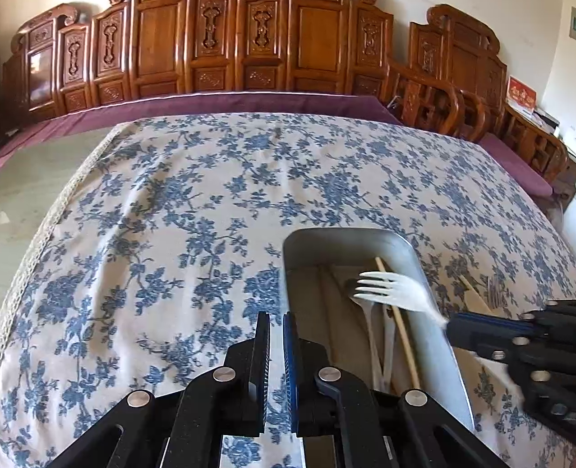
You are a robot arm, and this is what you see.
What's the 3D distance point x=414, y=338 to the floral tablecloth at x=187, y=197?
[A] 547 mm
[B] 314 mm

B

Range to point x=329, y=321?
[A] 240 mm
[B] 361 mm
[C] 542 mm

A

Which is the far one, point x=341, y=35 or the floral tablecloth at x=187, y=197?
[A] the floral tablecloth at x=187, y=197
[B] point x=341, y=35

B

